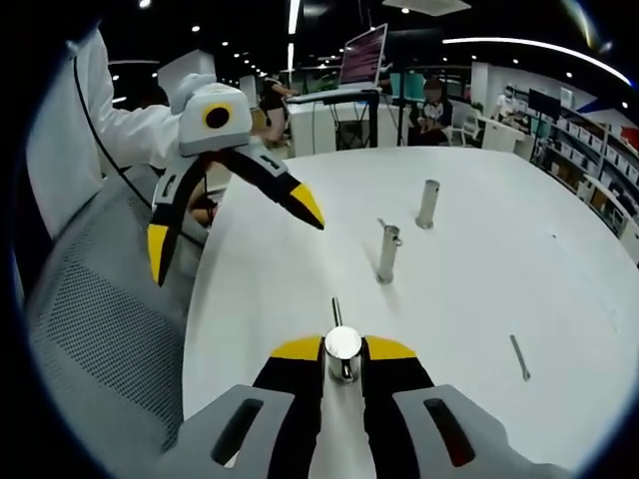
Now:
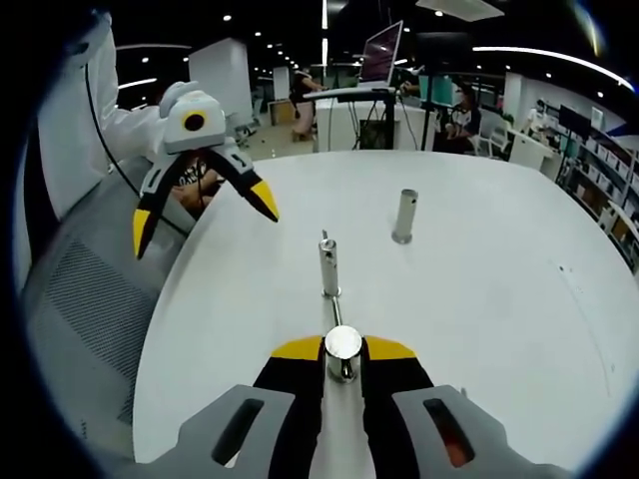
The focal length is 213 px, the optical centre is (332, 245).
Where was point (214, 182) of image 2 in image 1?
[202, 194]
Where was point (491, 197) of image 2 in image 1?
[482, 183]
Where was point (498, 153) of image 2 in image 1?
[471, 141]
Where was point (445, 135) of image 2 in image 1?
[419, 129]
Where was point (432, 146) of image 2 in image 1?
[407, 141]
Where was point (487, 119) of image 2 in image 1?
[458, 109]
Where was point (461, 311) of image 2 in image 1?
[489, 278]
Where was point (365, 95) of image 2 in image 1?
[354, 96]
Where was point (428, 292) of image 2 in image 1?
[460, 267]
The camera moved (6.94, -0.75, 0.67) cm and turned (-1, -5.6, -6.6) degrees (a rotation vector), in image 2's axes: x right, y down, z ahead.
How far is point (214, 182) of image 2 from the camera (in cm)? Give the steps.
In image 1: (202, 194)
Lens distortion: too large to triangulate
Depth by eye ≈ 78.2 cm
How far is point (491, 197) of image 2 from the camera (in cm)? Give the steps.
In image 1: (482, 183)
Lens distortion: too large to triangulate
Depth by eye ≈ 34.4 cm
